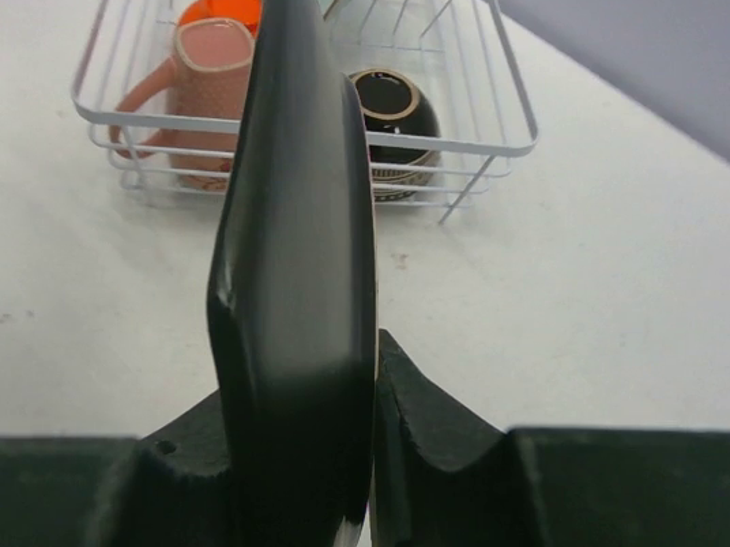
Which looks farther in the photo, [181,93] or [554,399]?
[554,399]

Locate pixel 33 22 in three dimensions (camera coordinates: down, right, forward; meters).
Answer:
(-0.235, -0.310, 0.534)

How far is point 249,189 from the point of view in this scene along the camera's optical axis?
69mm

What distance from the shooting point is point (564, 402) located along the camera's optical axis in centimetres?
43.3

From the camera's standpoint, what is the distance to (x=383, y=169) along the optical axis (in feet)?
1.372

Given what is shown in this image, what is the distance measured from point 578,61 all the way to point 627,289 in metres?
0.296

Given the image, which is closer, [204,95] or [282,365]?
[282,365]

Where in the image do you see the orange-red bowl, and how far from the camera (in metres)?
(221, 4), 0.462 metres

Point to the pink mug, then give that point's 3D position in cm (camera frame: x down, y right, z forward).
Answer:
(202, 76), at (-12.3, -10.2, 36.4)

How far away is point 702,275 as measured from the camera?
0.522m

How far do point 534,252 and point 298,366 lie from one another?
450 mm

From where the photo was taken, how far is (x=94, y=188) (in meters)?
0.453

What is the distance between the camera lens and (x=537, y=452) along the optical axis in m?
0.033

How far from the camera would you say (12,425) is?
35.4 centimetres

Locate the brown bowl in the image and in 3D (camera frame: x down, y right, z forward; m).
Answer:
(397, 113), at (-0.117, 0.023, 0.431)

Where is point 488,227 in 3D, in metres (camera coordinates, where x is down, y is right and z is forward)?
(-0.039, 0.104, 0.506)

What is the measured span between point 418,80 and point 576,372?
1.040 feet

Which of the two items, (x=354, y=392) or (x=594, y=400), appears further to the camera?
(x=594, y=400)

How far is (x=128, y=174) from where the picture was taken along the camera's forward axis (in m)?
0.467

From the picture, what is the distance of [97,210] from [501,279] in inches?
12.66
